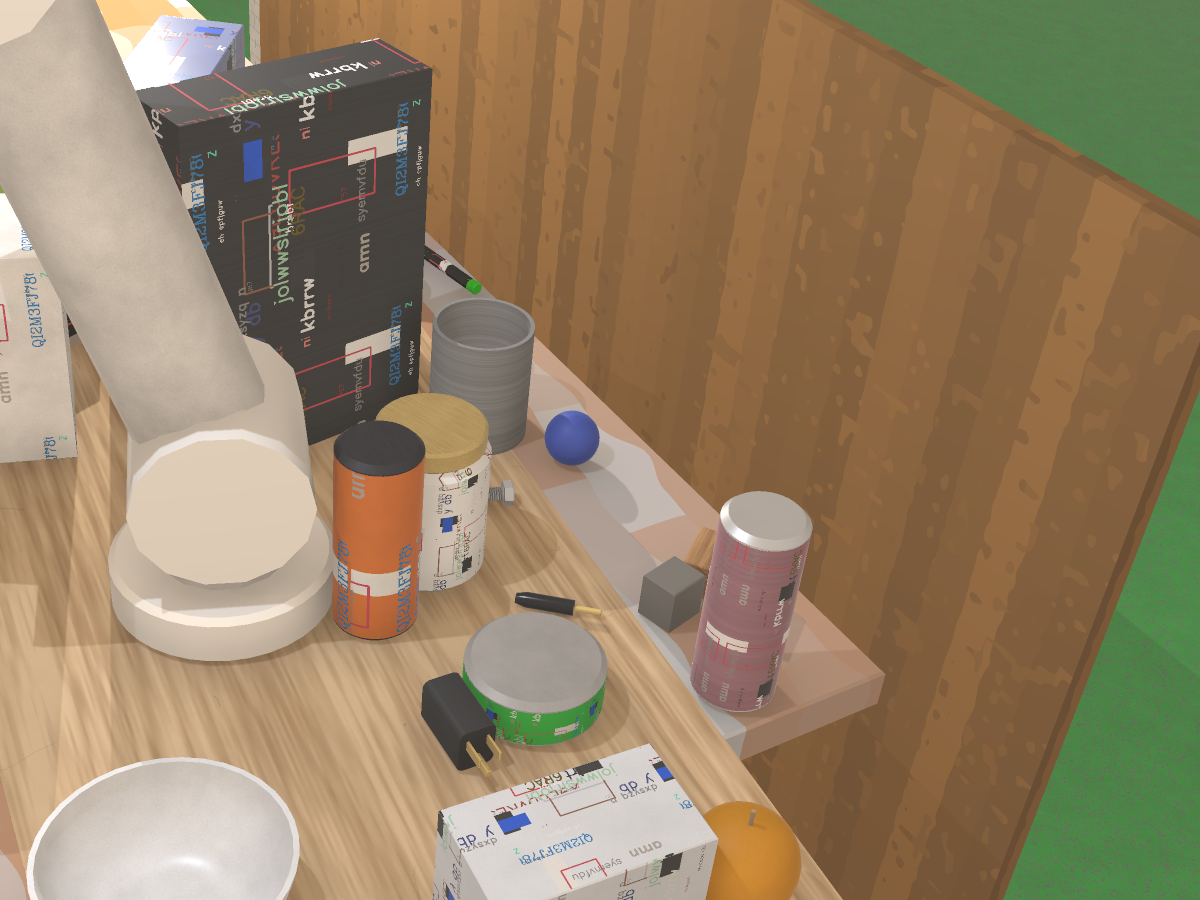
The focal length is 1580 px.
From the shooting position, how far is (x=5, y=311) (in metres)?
1.01

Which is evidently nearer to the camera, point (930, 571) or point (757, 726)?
point (757, 726)

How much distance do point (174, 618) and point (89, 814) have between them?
151mm

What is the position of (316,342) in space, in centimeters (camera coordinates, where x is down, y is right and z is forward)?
(-7.4, -19.5, 108.5)

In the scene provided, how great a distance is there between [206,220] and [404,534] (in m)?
0.23

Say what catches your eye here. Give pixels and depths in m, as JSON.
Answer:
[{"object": "can", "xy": [377, 529], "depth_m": 0.918}]

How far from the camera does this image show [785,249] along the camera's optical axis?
4.236 feet

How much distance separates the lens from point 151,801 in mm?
820

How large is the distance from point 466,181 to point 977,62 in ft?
10.49

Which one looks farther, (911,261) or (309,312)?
(911,261)

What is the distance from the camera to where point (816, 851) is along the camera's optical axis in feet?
4.82

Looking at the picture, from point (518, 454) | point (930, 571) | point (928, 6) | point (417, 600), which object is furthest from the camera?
point (928, 6)

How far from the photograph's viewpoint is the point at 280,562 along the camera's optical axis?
0.92 m

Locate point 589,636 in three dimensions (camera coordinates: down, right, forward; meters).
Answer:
(0.112, -0.006, 0.945)

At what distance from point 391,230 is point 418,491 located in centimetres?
24.0

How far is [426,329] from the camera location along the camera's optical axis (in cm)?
127.8

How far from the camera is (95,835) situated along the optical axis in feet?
2.63

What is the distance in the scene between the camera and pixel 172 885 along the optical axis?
31.69 inches
